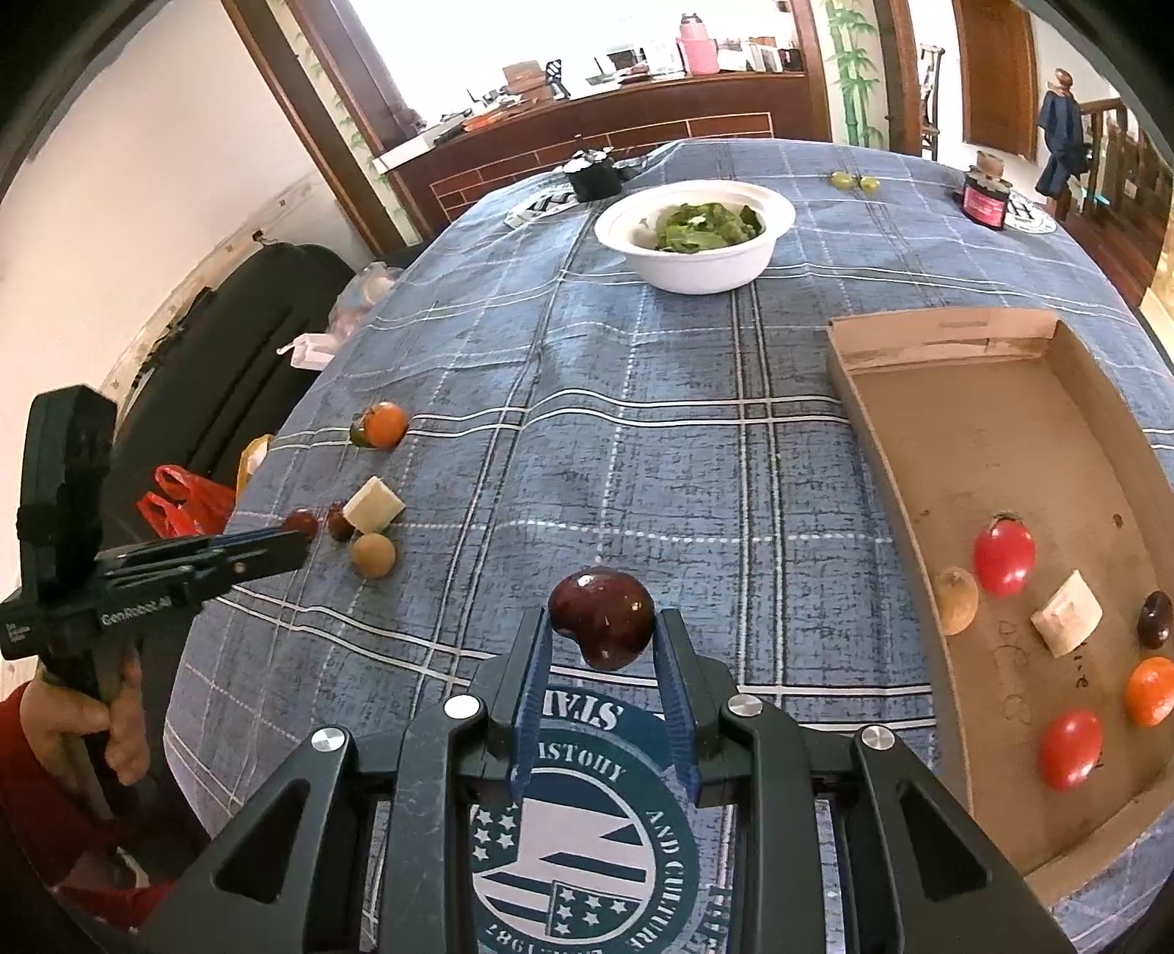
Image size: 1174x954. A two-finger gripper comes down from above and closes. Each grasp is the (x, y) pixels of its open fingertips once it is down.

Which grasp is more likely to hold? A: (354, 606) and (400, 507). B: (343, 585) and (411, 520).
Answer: B

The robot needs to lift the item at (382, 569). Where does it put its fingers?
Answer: [[351, 564], [407, 547]]

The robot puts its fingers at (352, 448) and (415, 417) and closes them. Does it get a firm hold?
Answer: Yes

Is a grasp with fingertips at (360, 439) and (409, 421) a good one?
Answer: Yes

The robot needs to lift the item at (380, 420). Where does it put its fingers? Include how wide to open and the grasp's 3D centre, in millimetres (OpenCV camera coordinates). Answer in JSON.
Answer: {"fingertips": [[343, 453], [426, 409]], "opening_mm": 82, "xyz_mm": [-163, -55, 312]}

